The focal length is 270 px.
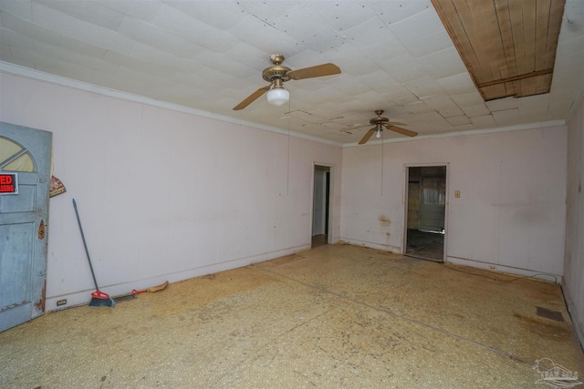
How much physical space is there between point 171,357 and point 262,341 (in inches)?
30.4

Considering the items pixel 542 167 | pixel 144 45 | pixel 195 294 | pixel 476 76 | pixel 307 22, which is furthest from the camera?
pixel 542 167

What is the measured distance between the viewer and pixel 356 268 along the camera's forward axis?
189 inches

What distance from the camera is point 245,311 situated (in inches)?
120

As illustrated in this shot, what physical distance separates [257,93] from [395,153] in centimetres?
437

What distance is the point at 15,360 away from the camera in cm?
213

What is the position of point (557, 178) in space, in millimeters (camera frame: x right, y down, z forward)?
(4249, -263, 4254)

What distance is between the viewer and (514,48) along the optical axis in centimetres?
214

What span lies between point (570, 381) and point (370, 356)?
1.48m

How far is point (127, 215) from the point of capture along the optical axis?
3465 millimetres

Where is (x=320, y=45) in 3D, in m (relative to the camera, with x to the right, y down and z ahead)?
(0.24, -1.22, 2.17)

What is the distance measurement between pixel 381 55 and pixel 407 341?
2627 mm

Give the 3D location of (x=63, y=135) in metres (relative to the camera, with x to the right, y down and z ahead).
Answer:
(-2.56, -0.66, 2.97)

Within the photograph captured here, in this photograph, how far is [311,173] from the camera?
6.05 m

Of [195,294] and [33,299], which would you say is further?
[195,294]

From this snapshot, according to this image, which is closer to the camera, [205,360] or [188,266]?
[205,360]

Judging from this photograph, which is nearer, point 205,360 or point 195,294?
point 205,360

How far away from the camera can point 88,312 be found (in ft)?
9.61

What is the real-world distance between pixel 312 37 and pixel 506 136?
446 cm

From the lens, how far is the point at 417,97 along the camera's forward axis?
3340 millimetres

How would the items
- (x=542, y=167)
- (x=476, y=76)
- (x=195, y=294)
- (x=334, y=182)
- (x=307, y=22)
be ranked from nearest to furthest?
(x=307, y=22) < (x=476, y=76) < (x=195, y=294) < (x=542, y=167) < (x=334, y=182)

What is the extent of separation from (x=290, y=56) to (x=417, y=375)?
2817mm

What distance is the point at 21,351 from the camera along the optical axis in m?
2.24
